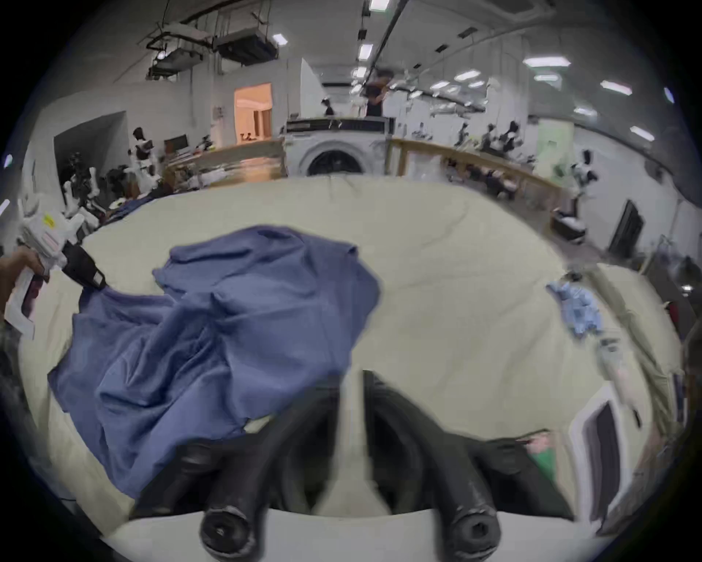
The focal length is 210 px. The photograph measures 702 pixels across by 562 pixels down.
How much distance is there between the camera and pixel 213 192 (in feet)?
2.24

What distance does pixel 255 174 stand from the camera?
1478mm

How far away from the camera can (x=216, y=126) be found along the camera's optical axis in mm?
3813

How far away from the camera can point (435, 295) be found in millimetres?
255

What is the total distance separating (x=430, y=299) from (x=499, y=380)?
13.0cm

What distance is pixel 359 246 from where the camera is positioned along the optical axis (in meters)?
0.34

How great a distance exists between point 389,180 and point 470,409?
78.3cm

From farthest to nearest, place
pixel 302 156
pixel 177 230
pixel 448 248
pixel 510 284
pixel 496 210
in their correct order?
pixel 302 156, pixel 496 210, pixel 177 230, pixel 448 248, pixel 510 284

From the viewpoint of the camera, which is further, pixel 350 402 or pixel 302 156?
pixel 302 156

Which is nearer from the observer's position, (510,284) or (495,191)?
(510,284)

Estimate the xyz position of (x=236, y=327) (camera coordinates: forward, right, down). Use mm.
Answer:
(152, -95, 38)

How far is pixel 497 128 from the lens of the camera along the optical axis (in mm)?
3613

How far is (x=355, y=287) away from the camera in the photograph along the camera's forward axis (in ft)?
0.76

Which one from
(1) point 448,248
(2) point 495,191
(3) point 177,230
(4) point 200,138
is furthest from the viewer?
(4) point 200,138

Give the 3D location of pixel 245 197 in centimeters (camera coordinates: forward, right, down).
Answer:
(56.9, -33.4, -26.3)

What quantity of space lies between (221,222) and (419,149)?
3.607 feet

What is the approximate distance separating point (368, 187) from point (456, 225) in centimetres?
32.0

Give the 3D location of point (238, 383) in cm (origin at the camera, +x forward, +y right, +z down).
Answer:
(12.2, -8.0, 7.3)

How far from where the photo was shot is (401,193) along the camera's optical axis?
604mm

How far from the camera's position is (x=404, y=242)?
1.169 ft

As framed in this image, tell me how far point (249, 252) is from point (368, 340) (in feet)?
0.70

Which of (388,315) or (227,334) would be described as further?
(388,315)

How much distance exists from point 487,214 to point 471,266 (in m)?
0.36
